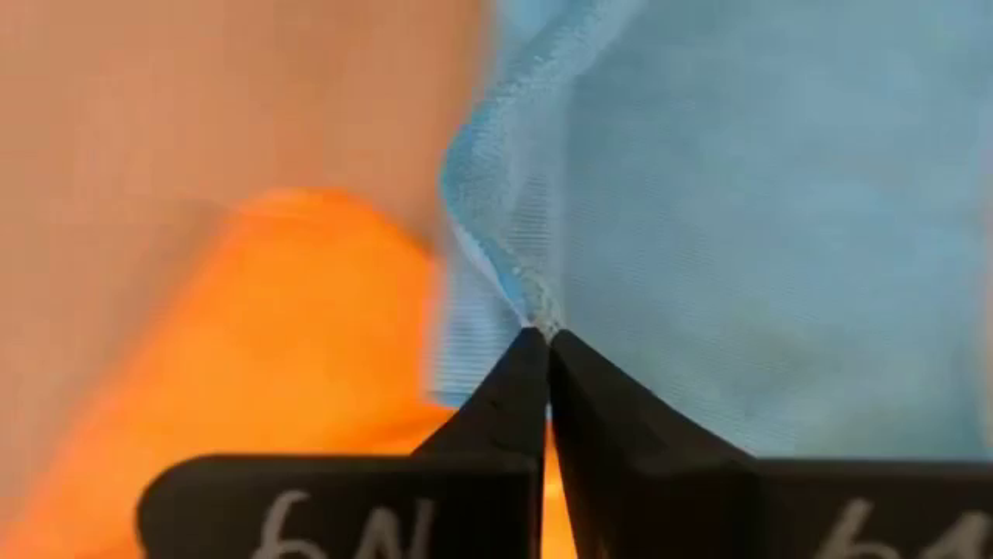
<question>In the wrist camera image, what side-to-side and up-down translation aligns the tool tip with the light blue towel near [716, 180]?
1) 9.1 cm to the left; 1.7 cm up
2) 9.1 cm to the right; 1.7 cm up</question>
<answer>2</answer>
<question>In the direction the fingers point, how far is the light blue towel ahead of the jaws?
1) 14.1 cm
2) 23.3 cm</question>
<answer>1</answer>
